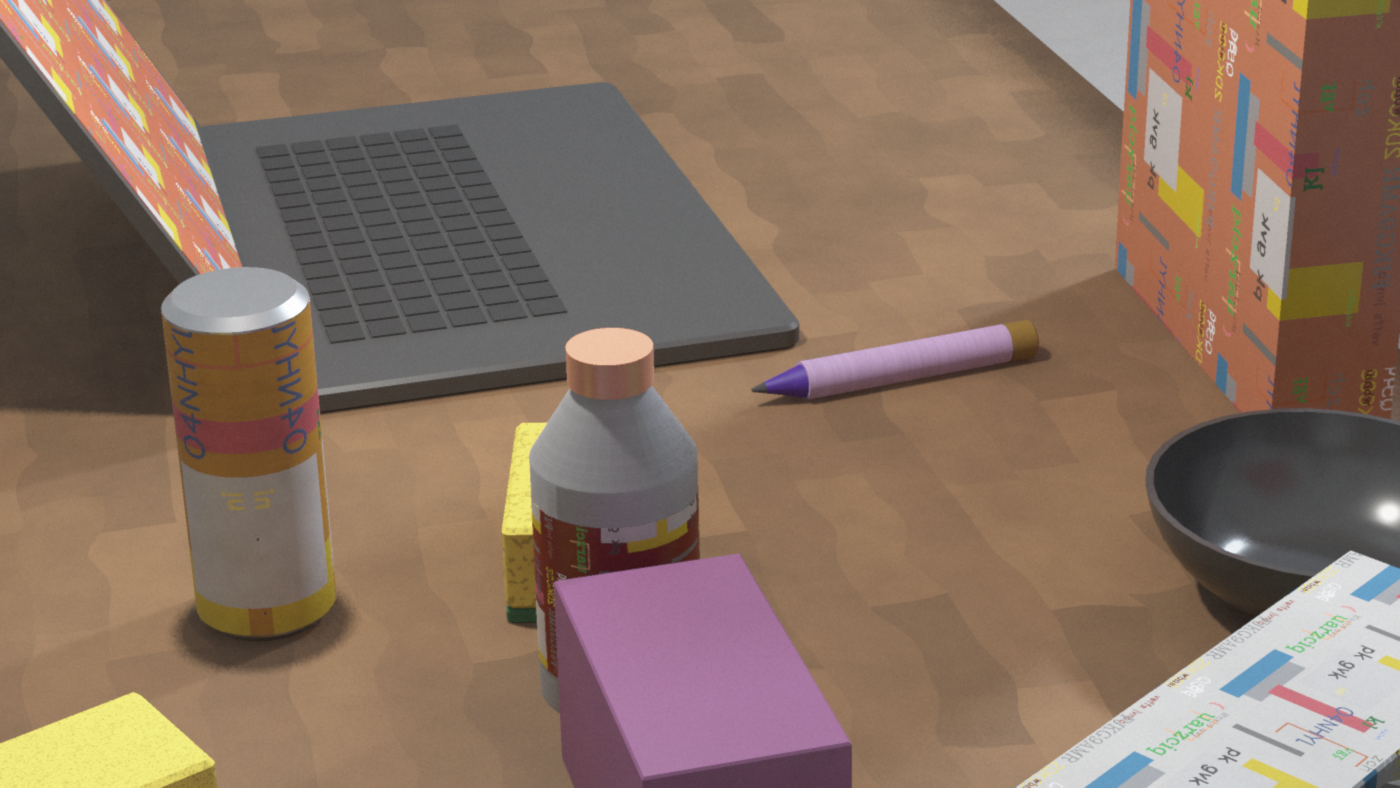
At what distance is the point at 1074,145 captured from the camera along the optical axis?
1439 mm

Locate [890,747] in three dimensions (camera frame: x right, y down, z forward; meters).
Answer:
(0.067, 0.124, 0.915)

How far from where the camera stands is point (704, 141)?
1454mm

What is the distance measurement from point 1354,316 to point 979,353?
17.0 cm

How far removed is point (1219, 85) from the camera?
1.127 meters

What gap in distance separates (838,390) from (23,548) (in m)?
0.356

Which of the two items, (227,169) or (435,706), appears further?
(227,169)

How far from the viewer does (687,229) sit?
1309 mm

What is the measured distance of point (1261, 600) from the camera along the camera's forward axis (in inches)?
37.34

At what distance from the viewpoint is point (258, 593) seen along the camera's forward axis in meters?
0.972

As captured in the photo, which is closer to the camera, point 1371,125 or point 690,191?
point 1371,125

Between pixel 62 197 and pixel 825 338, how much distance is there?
0.442 m

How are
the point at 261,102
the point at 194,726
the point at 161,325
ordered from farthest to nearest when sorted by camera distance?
the point at 261,102
the point at 161,325
the point at 194,726

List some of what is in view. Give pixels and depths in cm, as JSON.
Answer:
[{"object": "box", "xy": [688, 684], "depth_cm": 82.1}, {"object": "laptop", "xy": [411, 217], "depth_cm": 132.7}]

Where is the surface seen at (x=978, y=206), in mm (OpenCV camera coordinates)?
(145, -98, 1362)

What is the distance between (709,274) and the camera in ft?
4.128

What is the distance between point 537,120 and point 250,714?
584 mm

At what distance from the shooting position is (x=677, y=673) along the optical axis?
2.712ft
